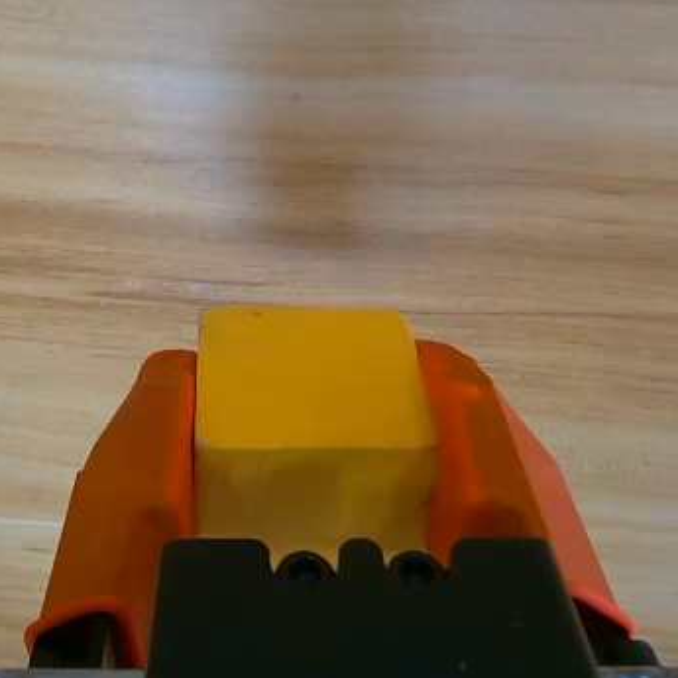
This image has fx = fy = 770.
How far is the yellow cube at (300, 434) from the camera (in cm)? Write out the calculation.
Physical size: about 3.8 cm
Endpoints: (195, 434), (433, 434)
Apparent size = 433 - 195 = 238 px
Depth = focal length * physical size / apparent size = 770 * 3.8 / 238 = 12.3 cm
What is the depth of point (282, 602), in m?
0.076
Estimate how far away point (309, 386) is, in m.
0.129
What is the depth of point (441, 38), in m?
0.179
